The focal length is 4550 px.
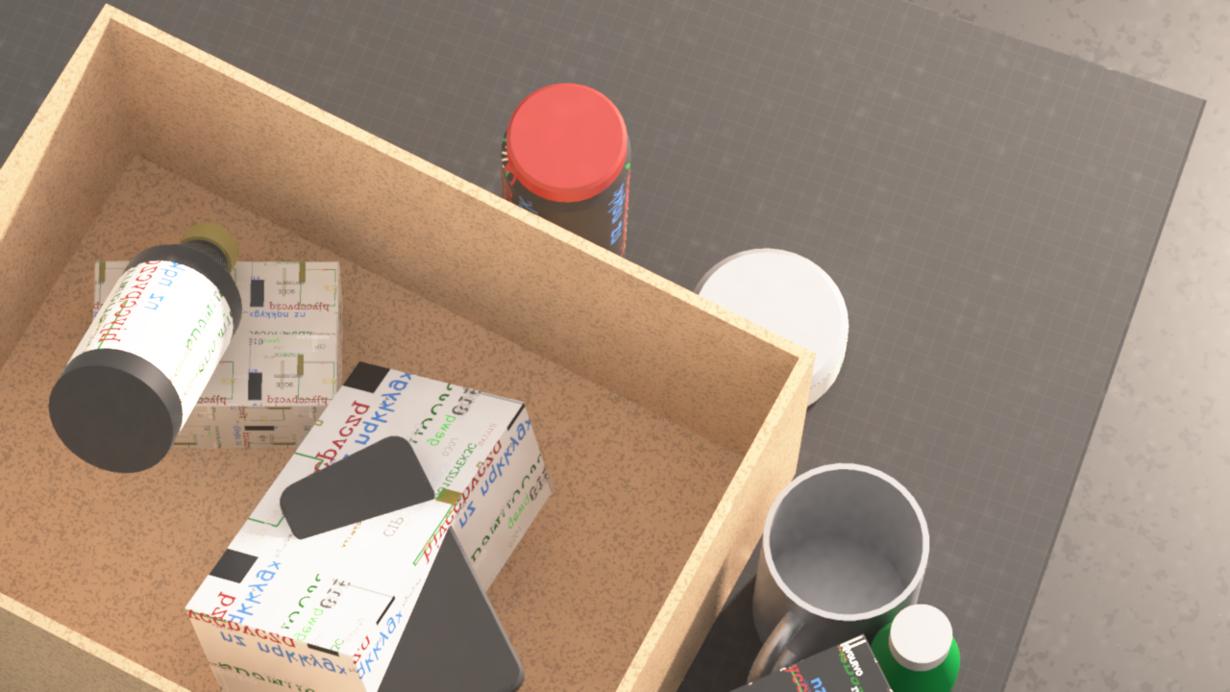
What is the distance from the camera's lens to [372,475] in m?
2.259

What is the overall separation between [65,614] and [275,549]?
5.99 inches

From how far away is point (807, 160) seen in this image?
2451mm

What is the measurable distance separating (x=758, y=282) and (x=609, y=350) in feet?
0.313

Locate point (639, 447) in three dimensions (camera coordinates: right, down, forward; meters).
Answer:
(0.013, 0.053, 2.384)

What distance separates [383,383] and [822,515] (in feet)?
0.770

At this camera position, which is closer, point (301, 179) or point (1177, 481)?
point (301, 179)

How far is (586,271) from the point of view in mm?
2265

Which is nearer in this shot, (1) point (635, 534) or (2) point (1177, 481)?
(1) point (635, 534)

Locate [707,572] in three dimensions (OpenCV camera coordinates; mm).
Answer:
(45, 111, 2228)

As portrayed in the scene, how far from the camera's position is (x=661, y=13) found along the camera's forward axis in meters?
2.481

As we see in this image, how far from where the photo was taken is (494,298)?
2361 millimetres

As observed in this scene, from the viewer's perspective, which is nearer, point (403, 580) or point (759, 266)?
point (403, 580)

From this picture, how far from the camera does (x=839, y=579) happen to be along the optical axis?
2.358 m

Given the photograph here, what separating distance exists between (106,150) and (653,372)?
0.312 metres

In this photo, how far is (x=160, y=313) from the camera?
223.7 cm

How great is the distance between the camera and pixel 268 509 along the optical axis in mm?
2270

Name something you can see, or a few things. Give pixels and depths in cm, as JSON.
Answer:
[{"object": "jar", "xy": [570, 162], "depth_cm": 228.4}, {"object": "mug", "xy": [835, 562], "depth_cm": 236.2}]
